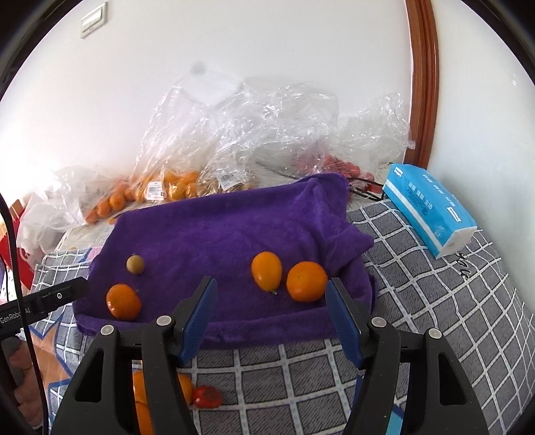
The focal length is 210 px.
(1) For a two-finger grasp, how wide is the oval kumquat, in inches?
Solution: Approximately 1.3 in.
(2) Which is closer: the blue tissue pack, the small red fruit?
Solution: The small red fruit.
